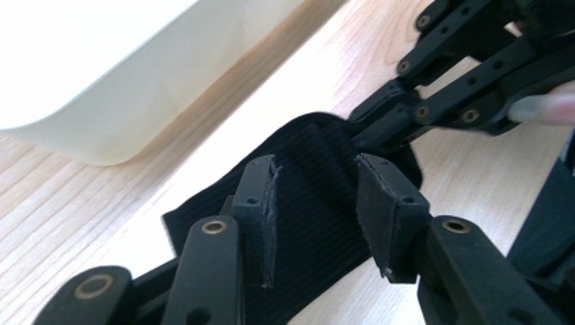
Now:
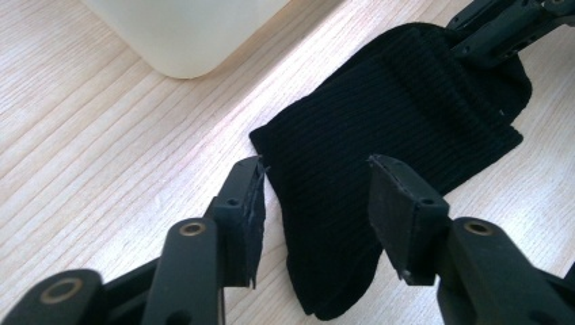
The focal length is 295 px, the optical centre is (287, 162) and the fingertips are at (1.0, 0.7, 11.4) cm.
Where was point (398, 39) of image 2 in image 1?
[301, 131]
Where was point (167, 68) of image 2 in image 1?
[87, 157]
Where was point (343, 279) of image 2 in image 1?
out of view
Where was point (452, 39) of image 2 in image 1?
[350, 132]
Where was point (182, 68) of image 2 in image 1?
[102, 156]
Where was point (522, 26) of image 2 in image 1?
[402, 128]
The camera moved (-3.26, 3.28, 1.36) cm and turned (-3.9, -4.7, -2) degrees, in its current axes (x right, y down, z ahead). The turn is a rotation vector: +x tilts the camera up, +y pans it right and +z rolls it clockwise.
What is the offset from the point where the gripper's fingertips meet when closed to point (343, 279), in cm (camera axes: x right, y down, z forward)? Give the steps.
Match in image 1: out of view, so can't triangulate
Estimated depth ≈ 11.9 cm
Right of the camera = (x - centre x) * depth / focal length = (343 - 287) * 11.9 / 295 = 2.3 cm
Down from the camera = (y - centre y) * depth / focal length = (279 - 162) * 11.9 / 295 = 4.7 cm
Offset = (right, down, depth) - fingertips = (2.3, 4.7, 11.9) - (1.0, 0.7, 11.4) = (1.3, 4.0, 0.5) cm
Is that point where the fingertips would close? no
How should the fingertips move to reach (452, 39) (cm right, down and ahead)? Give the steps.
Match in image 1: (350, 132)
Lens distortion: small
Without the rotation = (350, 132) rotated by (3.9, 4.7, 2) degrees = (378, 113)
Parallax in x = 378 - 452 = -74 px
Pixels from centre = 378 - 287 = 91 px
Depth = (focal length * move right - pixels from centre * move ahead) / parallax = (295 * (-3.26) - 91 * 1.36) / (-74) = (-961.7 - 123.76) / (-74) = -1085.46 / (-74) = 14.7 cm
Right of the camera = (x - centre x) * depth / focal length = (452 - 287) * 14.7 / 295 = 8.2 cm
Down from the camera = (y - centre y) * depth / focal length = (39 - 162) * 14.7 / 295 = -6.1 cm
Offset = (right, down, depth) - fingertips = (8.2, -6.1, 14.7) - (1.0, 0.7, 11.4) = (7.2, -6.8, 3.3) cm
Is that point where the fingertips would close? no
